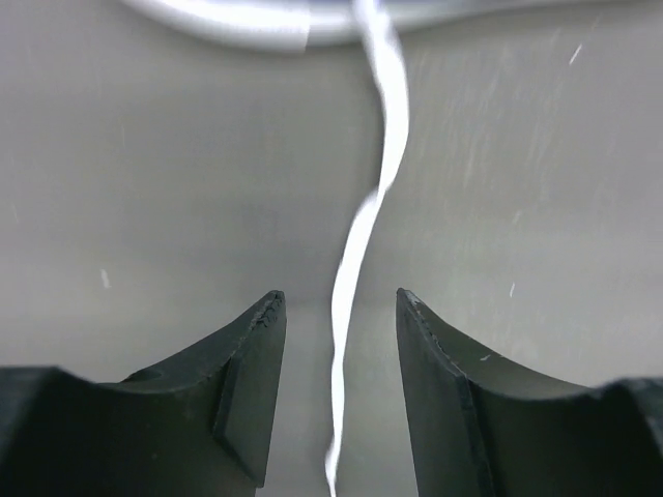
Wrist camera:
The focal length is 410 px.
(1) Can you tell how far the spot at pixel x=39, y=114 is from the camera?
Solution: 18.0 centimetres, roughly.
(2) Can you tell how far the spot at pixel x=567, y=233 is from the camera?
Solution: 17.3 centimetres, roughly.
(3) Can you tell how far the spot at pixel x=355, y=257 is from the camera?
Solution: 18.2 centimetres, roughly.
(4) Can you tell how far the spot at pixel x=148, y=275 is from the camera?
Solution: 19.0 centimetres, roughly.
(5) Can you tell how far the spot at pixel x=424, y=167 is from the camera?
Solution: 17.2 centimetres, roughly.
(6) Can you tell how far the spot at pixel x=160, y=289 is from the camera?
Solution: 19.1 centimetres, roughly.
